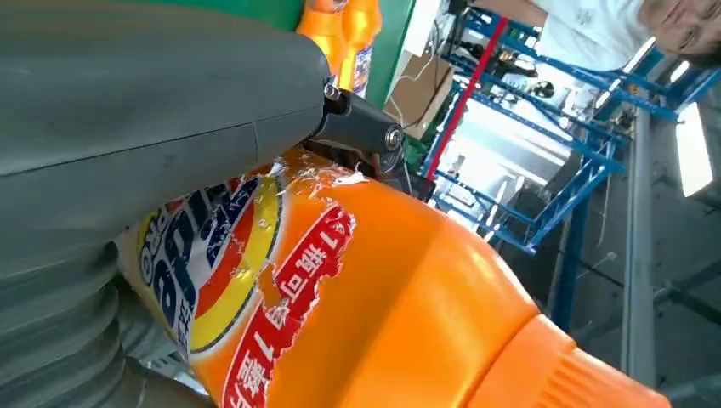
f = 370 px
> What's the depth of pixel <353, 85> in this frame in m? Tell me briefly.
0.601 metres.
> Pixel <353, 85> from pixel <316, 31>, distance in m? Tell me briefly.
That's roughly 0.157 metres.
> Work out how far pixel <316, 31> is from the camera's viewpoint. Use m. Tell me briefly.
Pixel <316, 31> sits about 0.450 metres away.
> What is the depth value of pixel <337, 60> in m? Tell me briefly.
About 0.508 metres from the camera.
